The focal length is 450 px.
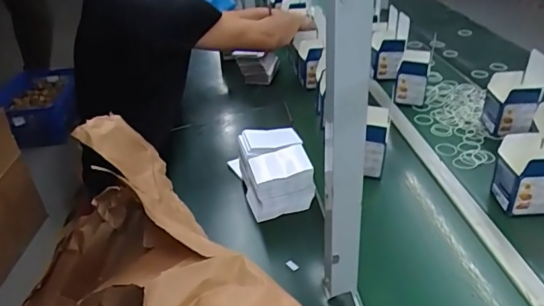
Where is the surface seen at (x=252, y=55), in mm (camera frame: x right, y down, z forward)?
(-51, -257, 1187)

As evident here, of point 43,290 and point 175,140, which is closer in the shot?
point 43,290

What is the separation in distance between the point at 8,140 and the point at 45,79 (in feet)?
3.803

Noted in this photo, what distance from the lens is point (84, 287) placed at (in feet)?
2.741

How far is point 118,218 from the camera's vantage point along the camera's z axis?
81.2 cm

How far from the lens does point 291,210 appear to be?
33.02 inches

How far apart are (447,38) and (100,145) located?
118.8 cm

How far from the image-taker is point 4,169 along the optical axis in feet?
4.891

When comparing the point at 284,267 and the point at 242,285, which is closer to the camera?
the point at 242,285

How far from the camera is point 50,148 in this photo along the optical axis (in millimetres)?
2165

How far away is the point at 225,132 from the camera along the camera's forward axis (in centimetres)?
110.4

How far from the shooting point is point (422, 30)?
1419mm

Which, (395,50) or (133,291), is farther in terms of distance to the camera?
(395,50)

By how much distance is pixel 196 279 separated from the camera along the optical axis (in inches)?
21.80

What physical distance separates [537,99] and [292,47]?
0.616 metres

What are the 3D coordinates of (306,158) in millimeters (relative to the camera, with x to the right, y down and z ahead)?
(62, 10, 822)

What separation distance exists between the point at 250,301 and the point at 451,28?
1.290 m

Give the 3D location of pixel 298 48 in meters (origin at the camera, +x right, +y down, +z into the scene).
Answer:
(0.074, -0.288, 1.235)

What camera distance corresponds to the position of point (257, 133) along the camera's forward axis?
0.895 metres

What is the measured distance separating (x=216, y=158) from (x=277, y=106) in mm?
265

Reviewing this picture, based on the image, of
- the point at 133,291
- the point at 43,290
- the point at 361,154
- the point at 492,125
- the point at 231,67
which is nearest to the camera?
the point at 361,154

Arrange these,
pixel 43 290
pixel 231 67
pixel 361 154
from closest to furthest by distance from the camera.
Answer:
1. pixel 361 154
2. pixel 43 290
3. pixel 231 67

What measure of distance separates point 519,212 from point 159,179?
626 millimetres
